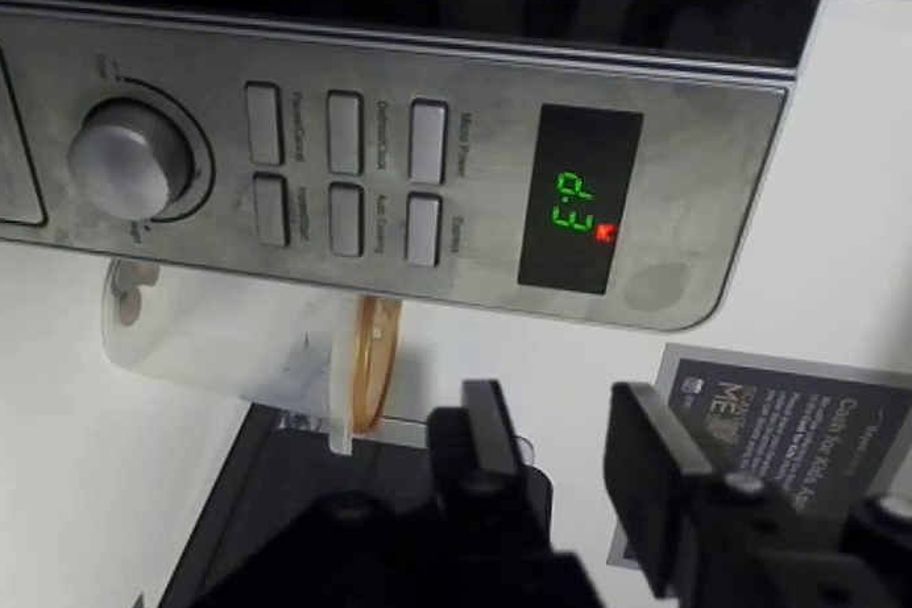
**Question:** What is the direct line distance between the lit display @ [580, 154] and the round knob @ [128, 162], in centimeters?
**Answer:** 11.6 cm.

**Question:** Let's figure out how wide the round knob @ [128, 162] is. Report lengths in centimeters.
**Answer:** 3.0 cm.

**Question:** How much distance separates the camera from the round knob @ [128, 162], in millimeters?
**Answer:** 251 mm.

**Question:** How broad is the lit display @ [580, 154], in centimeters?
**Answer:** 2.4 cm.

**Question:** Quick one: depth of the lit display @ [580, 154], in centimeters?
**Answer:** 23.5 cm.

